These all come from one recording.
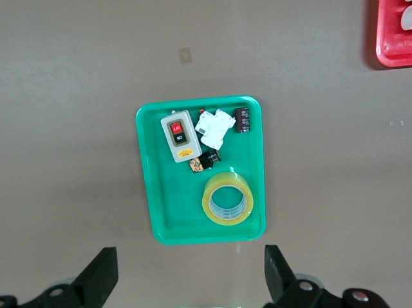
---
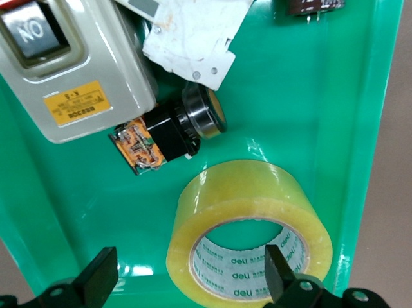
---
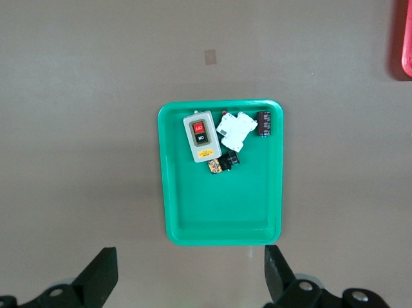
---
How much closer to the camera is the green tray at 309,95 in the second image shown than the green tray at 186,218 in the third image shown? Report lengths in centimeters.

43.7 centimeters.

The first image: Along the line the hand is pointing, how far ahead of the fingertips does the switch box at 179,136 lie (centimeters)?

34.7 centimeters.

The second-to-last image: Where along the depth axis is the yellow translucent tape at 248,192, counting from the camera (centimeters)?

15.3 centimeters.

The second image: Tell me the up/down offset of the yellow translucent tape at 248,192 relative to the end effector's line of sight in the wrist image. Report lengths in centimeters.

4.1 centimeters up.

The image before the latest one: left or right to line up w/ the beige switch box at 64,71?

Left.

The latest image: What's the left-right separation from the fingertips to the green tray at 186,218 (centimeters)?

4.1 centimeters left.

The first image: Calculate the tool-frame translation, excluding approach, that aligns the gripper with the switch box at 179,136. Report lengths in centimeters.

5.0 centimeters left, then 7.3 centimeters up.

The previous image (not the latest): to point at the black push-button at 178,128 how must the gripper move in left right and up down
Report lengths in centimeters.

0.7 centimeters left, then 8.0 centimeters up.

